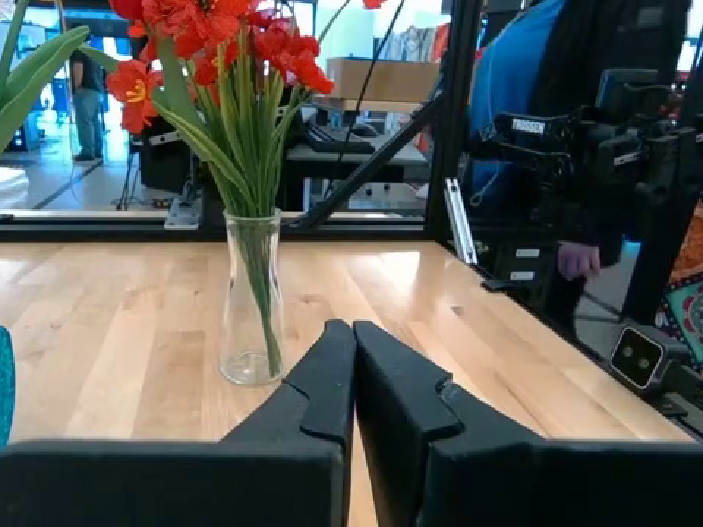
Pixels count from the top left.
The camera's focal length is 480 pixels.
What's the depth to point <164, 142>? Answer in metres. Roughly 0.543 m from the viewpoint.
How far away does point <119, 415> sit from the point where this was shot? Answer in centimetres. Looks like 34.0 cm.
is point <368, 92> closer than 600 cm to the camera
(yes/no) yes
